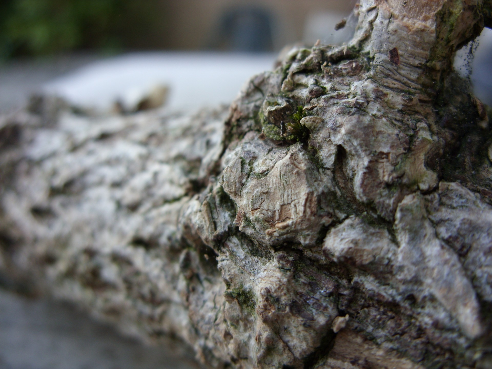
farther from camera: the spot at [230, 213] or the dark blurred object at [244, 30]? The dark blurred object at [244, 30].
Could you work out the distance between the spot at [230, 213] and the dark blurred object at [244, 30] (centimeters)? 282.5 cm.
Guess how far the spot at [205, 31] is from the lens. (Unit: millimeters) 4414 mm.
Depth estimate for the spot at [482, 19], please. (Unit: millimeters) 1456 mm.
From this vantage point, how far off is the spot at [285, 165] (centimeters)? 141.7 cm.
